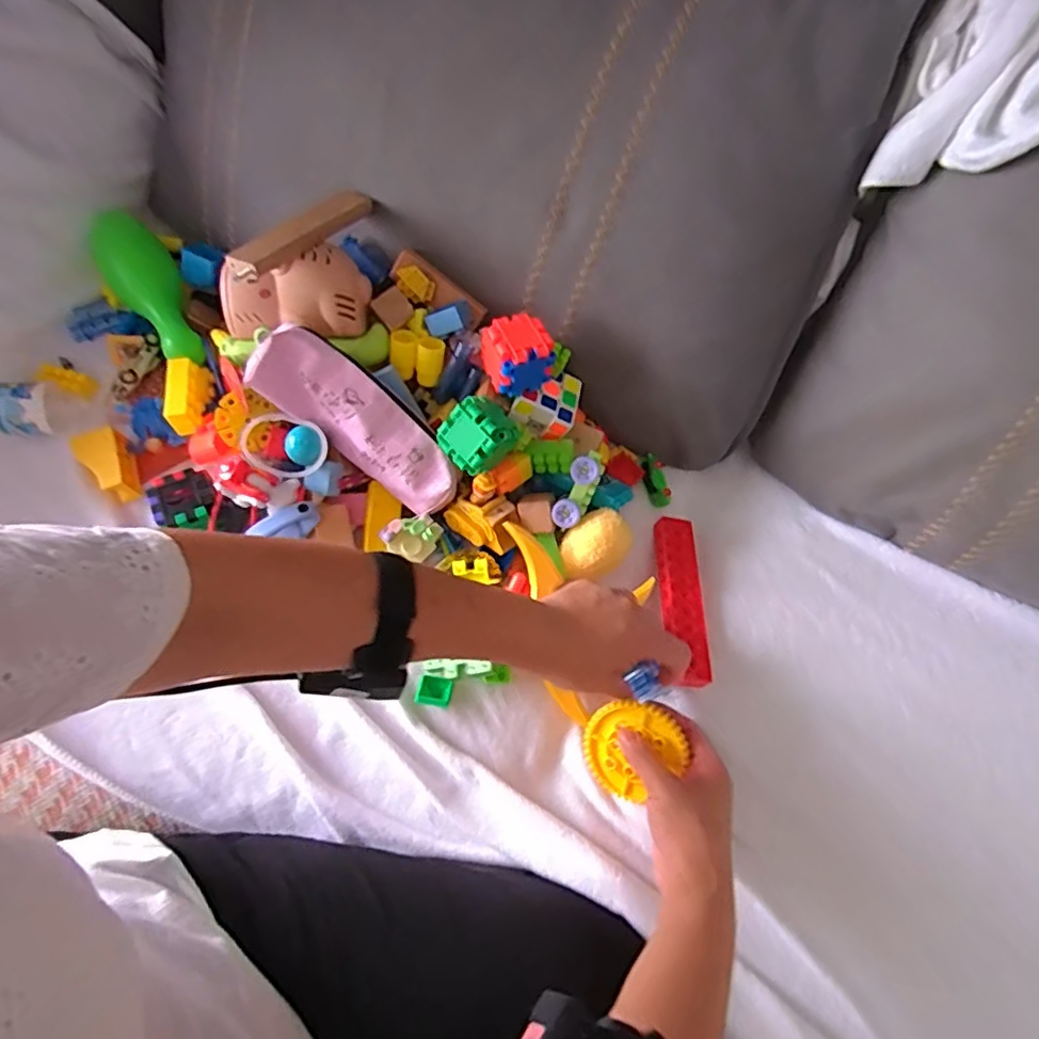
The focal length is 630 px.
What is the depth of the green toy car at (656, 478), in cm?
62.2
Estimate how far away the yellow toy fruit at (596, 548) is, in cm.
56.7
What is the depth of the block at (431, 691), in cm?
53.0
